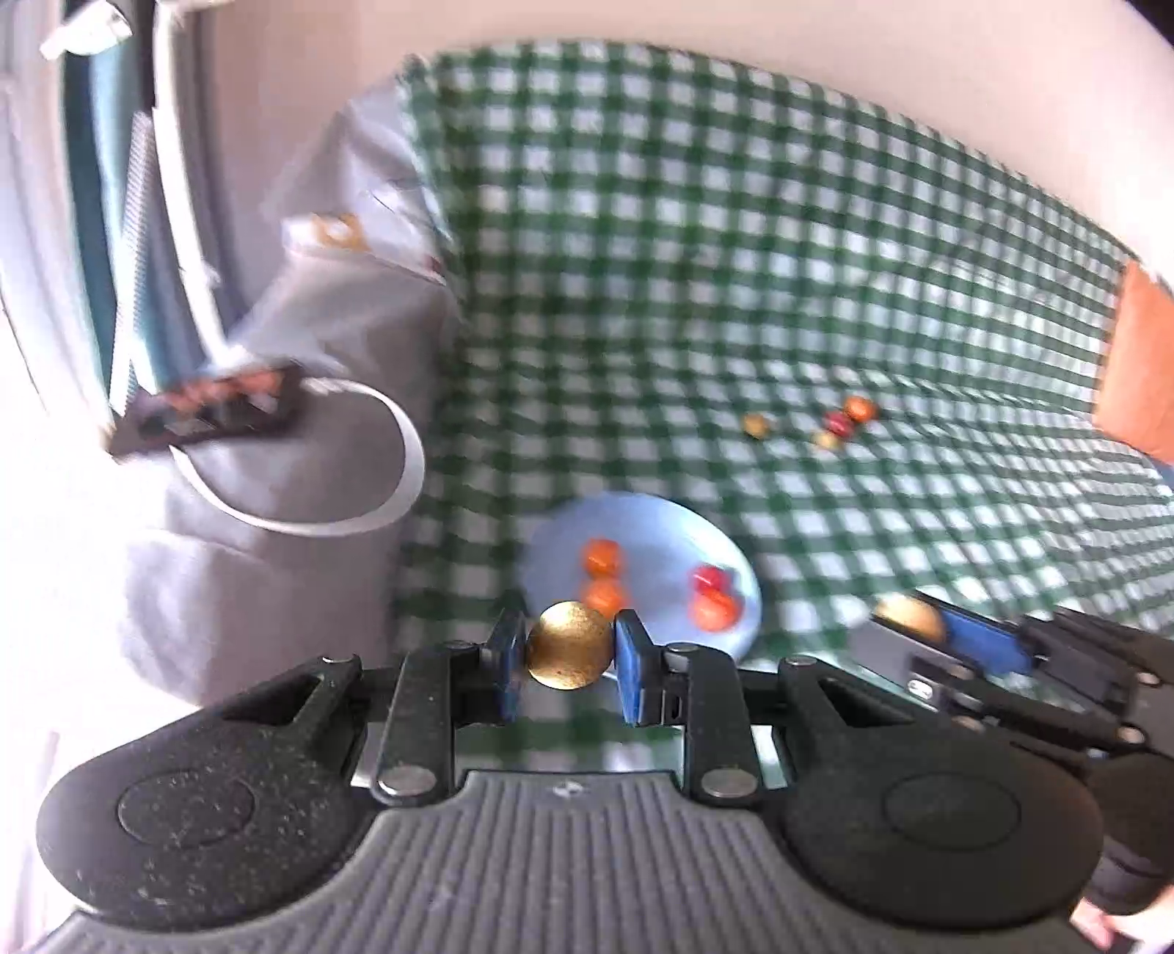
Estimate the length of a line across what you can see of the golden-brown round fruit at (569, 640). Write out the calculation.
Real span: about 2.3 cm
Edge pixels: (569, 601), (569, 690)
Span in pixels = 690 - 601 = 89 px
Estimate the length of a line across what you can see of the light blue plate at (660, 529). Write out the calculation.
Real span: about 20.1 cm
Edge pixels: (527, 540), (760, 593)
Span in pixels = sqrt((760 - 527)^2 + (593 - 540)^2) = 239 px
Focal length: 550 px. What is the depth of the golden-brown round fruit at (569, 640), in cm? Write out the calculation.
Distance = focal length * real span / span in pixels = 550 * 2.3 / 89 = 14.2 cm
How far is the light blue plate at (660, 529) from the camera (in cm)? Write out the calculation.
Distance = focal length * real span / span in pixels = 550 * 20.1 / 239 = 46.3 cm
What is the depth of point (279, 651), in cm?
24.6
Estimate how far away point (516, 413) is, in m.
0.603
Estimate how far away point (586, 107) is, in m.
0.567
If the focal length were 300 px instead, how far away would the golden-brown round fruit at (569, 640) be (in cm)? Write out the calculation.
Distance = focal length * real span / span in pixels = 300 * 2.3 / 89 = 7.8 cm
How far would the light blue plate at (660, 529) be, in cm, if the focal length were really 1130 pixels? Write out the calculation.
Distance = focal length * real span / span in pixels = 1130 * 20.1 / 239 = 95.0 cm
